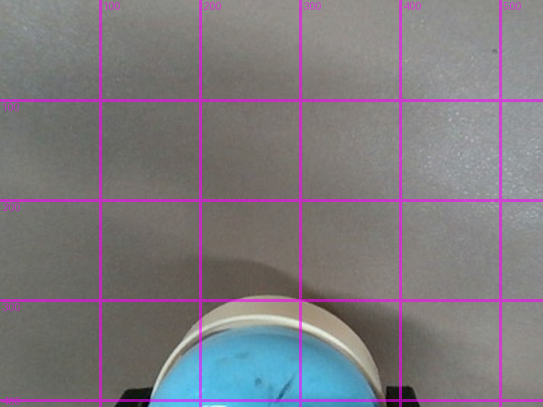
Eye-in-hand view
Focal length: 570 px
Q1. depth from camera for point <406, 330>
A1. 17.5 centimeters.

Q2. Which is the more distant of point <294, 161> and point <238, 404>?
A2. Point <294, 161>.

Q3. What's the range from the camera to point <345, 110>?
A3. 16.9 centimeters.

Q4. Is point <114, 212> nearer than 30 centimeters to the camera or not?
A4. Yes.

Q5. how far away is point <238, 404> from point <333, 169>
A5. 7.9 centimeters.

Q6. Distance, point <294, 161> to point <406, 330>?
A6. 6.4 centimeters.

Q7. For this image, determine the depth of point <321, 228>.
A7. 17.4 centimeters.

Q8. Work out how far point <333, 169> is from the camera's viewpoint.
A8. 17.1 centimeters.

